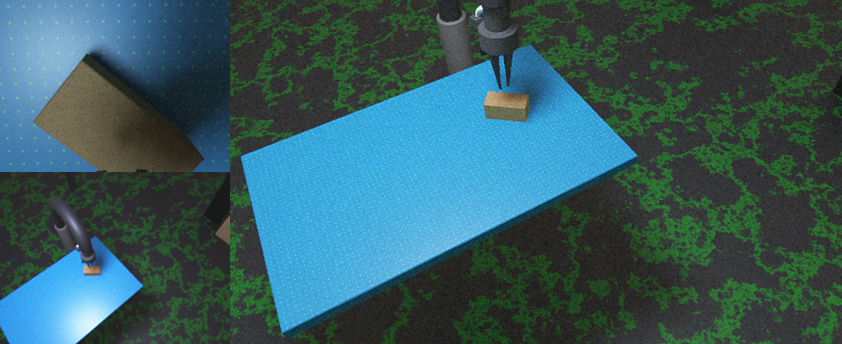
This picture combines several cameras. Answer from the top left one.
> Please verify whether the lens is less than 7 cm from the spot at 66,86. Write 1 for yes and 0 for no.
0
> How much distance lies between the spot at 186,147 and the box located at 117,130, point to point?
roughly 4.6 cm
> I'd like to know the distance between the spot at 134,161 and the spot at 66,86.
roughly 6.6 cm
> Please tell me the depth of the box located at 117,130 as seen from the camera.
roughly 17.5 cm
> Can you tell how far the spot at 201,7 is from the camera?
roughly 20.7 cm
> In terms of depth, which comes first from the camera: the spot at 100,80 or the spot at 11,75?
the spot at 100,80
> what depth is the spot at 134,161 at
roughly 18.0 cm
